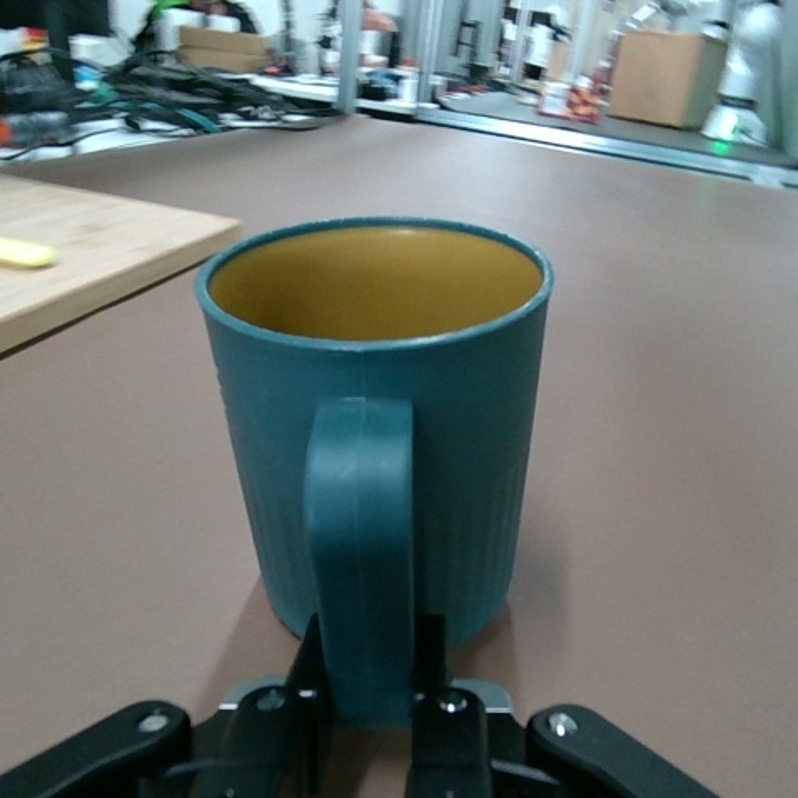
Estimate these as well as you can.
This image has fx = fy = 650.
The physical width of the cup at (403, 533) comes out to 7 cm.
The estimate for the length of the cup at (403, 533) is 12 cm.
The handle at (358, 463) has a depth from the camera of 11 cm.
